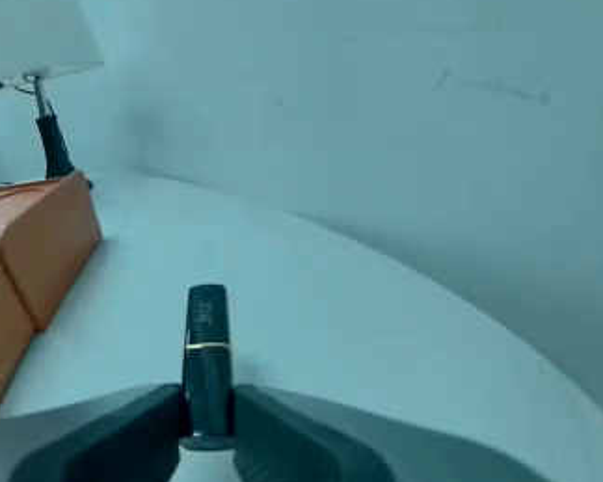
Distance from camera: which is greater, the point at 10,298 or the point at 157,166?

point at 157,166

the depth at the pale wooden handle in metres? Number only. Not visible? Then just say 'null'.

null

Find a tube. Give the pixel, then the depth in metres. Not visible? Then just say 'null'.

203,356, 0.108 m

